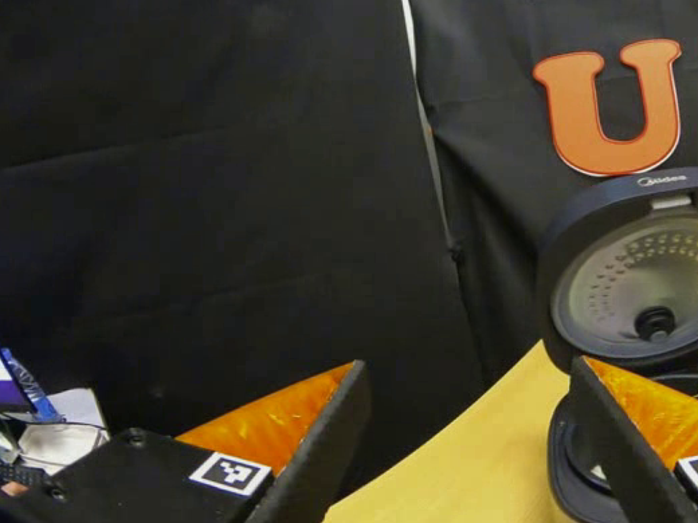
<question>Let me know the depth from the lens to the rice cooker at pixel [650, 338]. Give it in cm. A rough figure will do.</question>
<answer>32 centimetres</answer>
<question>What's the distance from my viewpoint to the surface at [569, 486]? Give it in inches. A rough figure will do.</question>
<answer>11 inches</answer>
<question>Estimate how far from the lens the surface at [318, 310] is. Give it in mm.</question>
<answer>896 millimetres</answer>
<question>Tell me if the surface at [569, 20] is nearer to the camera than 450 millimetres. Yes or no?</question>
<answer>no</answer>
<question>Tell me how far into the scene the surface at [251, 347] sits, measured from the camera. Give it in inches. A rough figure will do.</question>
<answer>33 inches</answer>
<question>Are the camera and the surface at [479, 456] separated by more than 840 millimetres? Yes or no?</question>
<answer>no</answer>
